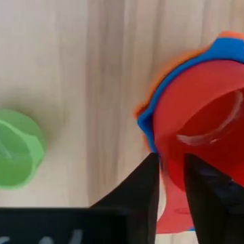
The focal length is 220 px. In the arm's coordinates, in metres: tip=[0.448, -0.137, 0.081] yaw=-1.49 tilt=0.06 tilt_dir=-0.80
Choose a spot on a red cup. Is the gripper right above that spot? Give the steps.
Red cup: at (236, 129)
Going straight down, the gripper lands at: (174, 160)
Offset right in the picture: about 0.048 m
Offset up in the picture: about 0.001 m
Picture right, in the arm's axes = (cos(yaw), sin(yaw)) = (cos(-1.49), sin(-1.49)) = (0.081, -0.997)
Picture up, in the arm's axes = (-sin(yaw), cos(yaw)) = (0.997, 0.081)
Move = offset right * picture right + offset up * picture up = 0.048 * (0.081, -0.997) + 0.001 * (0.997, 0.081) = (0.005, -0.048) m
New position = tip + move = (0.448, -0.137) + (0.005, -0.048) = (0.453, -0.185) m
Distance to move = sqrt(0.005^2 + (-0.048)^2) = 0.048 m
Lined up (within 0.02 m)? 0.048 >= 0.02, so no
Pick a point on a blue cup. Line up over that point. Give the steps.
Blue cup: at (236, 47)
Going straight down, the gripper lands at: (174, 160)
Offset right in the picture: about 0.032 m
Offset up in the picture: about 0.054 m
Picture right, in the arm's axes = (cos(yaw), sin(yaw)) = (cos(-1.49), sin(-1.49)) = (0.081, -0.997)
Picture up, in the arm's axes = (-sin(yaw), cos(yaw)) = (0.997, 0.081)
Move = offset right * picture right + offset up * picture up = 0.032 * (0.081, -0.997) + 0.054 * (0.997, 0.081) = (0.056, -0.028) m
New position = tip + move = (0.448, -0.137) + (0.056, -0.028) = (0.504, -0.165) m
Distance to move = sqrt(0.056^2 + (-0.028)^2) = 0.063 m
Lined up already (within 0.02 m)? 0.063 >= 0.02, so no
